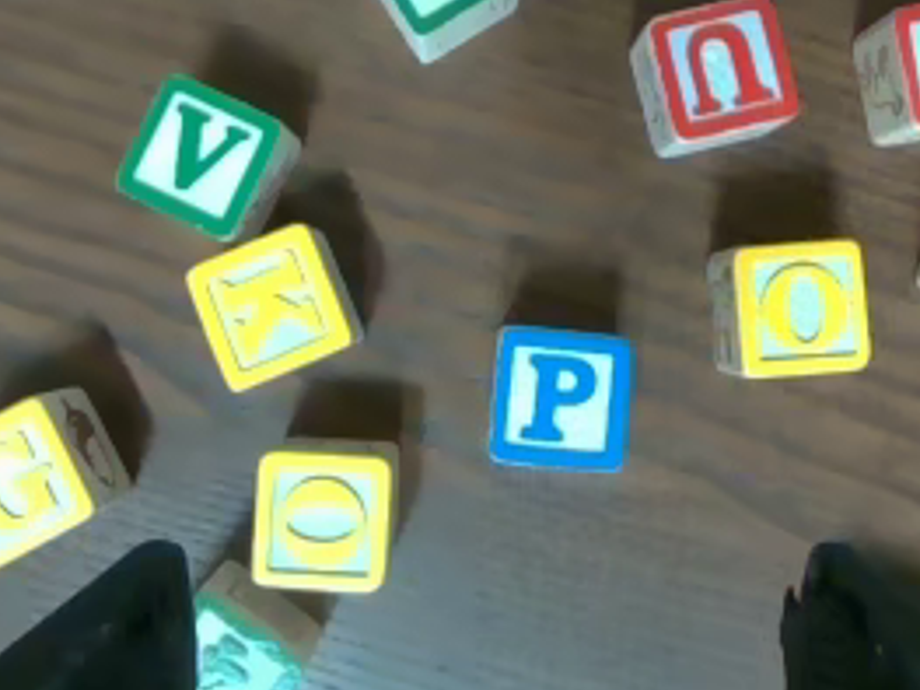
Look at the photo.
Toward the yellow-topped end cube at [323, 481], the yellow cube at [278, 313] must move in the image in this vertical direction: down.
To be horizontally centred in the photo, the yellow cube at [278, 313] would need to move right.
